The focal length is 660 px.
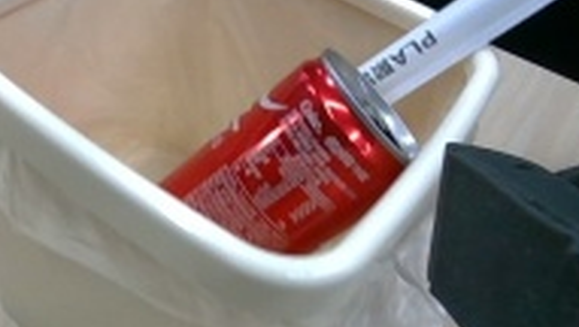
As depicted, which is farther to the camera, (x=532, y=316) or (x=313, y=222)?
(x=313, y=222)

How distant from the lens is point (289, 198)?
223 millimetres

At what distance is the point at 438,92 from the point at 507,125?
234 mm

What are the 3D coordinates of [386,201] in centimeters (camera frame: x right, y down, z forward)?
(2.5, 1.0, 19.1)

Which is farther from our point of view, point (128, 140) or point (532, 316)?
point (128, 140)

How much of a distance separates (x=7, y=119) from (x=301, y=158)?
0.09 metres

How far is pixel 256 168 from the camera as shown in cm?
22.4

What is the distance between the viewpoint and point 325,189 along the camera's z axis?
0.22m

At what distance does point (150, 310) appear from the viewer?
0.682 ft

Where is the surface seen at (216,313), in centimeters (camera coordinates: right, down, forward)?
(-2.0, 4.1, 18.3)

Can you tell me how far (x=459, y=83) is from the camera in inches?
10.34

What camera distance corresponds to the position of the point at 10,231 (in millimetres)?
235

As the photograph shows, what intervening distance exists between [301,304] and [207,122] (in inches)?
8.07

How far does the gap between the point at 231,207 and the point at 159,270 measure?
50mm

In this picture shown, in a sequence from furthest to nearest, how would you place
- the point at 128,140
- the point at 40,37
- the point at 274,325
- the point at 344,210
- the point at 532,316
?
the point at 128,140, the point at 40,37, the point at 344,210, the point at 274,325, the point at 532,316

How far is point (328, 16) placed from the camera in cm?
29.0

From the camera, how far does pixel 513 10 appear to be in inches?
9.83

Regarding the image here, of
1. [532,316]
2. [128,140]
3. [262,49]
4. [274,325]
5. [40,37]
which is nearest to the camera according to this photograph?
[532,316]

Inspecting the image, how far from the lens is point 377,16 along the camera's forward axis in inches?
10.97

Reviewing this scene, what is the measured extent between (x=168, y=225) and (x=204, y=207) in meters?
0.07

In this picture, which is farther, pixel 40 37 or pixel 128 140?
pixel 128 140

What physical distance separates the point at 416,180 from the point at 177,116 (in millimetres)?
188

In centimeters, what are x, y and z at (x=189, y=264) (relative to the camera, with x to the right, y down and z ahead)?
(-2.6, 2.6, 16.8)
